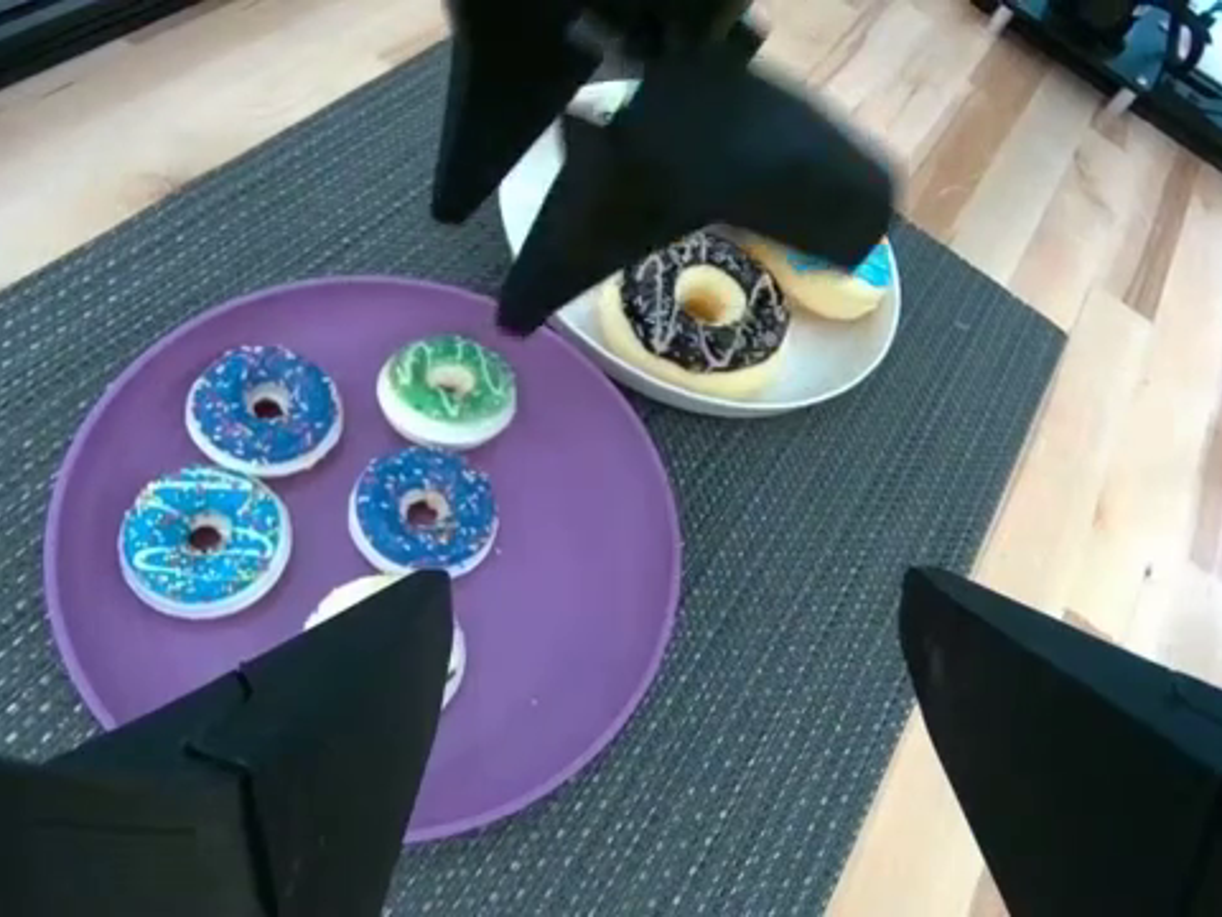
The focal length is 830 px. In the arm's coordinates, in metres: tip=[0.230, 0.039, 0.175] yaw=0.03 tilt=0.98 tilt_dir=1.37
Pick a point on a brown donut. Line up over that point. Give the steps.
Brown donut: at (698, 304)
Where the gripper would land: (472, 825)
Gap right in the picture ≈ 0.072 m
Gap up in the picture ≈ 0.203 m
Picture right, in the arm's axes = (cos(yaw), sin(yaw)) = (cos(0.03), sin(0.03)) = (1.000, 0.030)
Picture up, in the arm's axes = (-sin(yaw), cos(yaw)) = (-0.030, 1.000)
Move = gap right × picture right + gap up × picture up = 0.072 × (1.000, 0.030) + 0.203 × (-0.030, 1.000) = (0.066, 0.205) m
Goal = tip + move = (0.230, 0.039) + (0.066, 0.205) = (0.296, 0.244) m
Distance to move = √(0.066² + 0.205²) = 0.215 m
Lined up already (within 0.02 m)? 0.215 ≥ 0.02, so no
